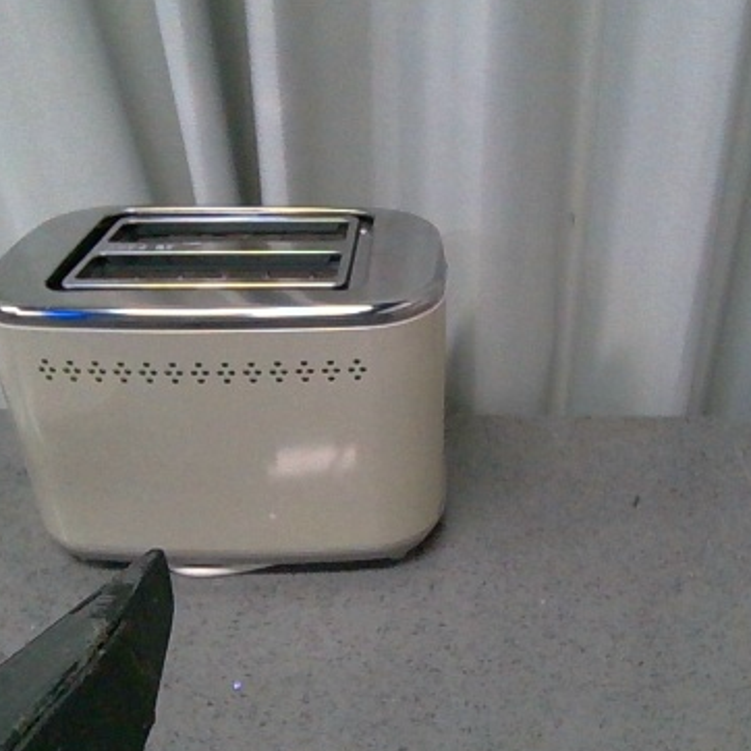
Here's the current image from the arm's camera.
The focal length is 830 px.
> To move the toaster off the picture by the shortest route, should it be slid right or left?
Left.
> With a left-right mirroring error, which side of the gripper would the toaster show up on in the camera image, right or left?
Right.
